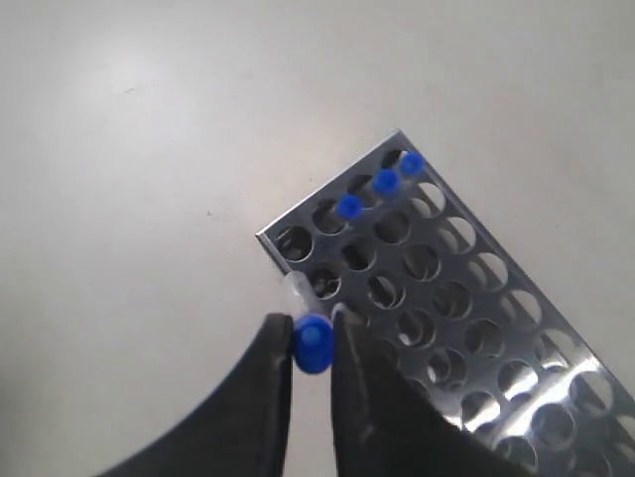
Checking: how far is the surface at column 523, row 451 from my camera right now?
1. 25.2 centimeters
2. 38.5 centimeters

1. 25.2 centimeters

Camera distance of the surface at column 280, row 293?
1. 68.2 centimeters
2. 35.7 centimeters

2. 35.7 centimeters

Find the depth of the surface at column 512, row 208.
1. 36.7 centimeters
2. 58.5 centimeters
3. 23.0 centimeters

1. 36.7 centimeters

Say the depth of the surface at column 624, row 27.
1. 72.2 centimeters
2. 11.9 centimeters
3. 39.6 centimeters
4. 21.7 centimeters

3. 39.6 centimeters

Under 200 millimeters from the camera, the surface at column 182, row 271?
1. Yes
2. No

2. No

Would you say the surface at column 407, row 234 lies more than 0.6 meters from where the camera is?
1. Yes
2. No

2. No

